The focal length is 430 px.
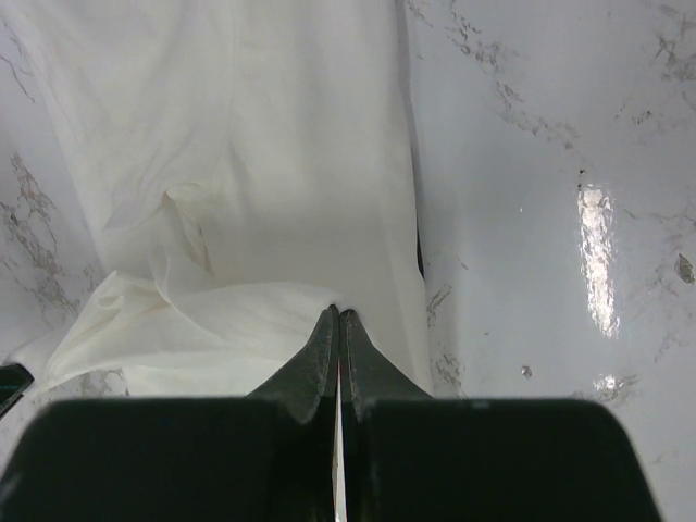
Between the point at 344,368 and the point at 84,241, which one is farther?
the point at 84,241

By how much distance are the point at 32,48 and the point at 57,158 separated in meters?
0.07

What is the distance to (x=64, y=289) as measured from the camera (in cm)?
33.2

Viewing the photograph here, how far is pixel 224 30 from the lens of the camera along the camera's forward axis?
0.21 metres

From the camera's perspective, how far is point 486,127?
183mm

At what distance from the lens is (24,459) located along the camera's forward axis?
3.1 centimetres

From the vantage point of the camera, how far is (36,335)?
1.204 ft

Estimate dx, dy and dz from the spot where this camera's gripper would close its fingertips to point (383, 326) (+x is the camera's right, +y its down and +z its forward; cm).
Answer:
(2.2, 1.4, 7.7)

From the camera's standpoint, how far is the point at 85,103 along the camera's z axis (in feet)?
0.87

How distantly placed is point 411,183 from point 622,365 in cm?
12.8

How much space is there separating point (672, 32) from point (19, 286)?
45.3 centimetres

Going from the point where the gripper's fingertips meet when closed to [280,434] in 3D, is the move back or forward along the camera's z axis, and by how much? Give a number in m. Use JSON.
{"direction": "back", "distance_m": 0.110}

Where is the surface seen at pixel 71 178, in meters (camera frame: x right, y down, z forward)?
(-0.189, -0.057, 0.290)

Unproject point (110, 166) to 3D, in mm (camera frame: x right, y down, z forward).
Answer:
(-152, -62, 273)

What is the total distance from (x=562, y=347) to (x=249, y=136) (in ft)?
0.62

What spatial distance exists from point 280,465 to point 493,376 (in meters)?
0.20

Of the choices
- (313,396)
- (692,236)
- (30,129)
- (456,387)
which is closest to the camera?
(313,396)

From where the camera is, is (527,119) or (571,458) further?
(527,119)

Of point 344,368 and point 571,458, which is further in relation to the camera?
point 344,368

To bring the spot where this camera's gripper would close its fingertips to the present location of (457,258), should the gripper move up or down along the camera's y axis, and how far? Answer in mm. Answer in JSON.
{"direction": "up", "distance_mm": 23}

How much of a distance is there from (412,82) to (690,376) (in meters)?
0.18

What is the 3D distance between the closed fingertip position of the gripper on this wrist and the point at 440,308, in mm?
85

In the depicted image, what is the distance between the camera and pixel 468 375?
0.731ft

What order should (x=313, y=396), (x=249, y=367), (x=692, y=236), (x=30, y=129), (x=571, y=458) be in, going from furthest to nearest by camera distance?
(x=30, y=129)
(x=249, y=367)
(x=692, y=236)
(x=313, y=396)
(x=571, y=458)

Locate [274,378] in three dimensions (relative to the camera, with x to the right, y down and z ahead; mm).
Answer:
(-15, 24, 89)

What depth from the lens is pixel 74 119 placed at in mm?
272

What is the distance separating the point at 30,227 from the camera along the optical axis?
0.32 meters
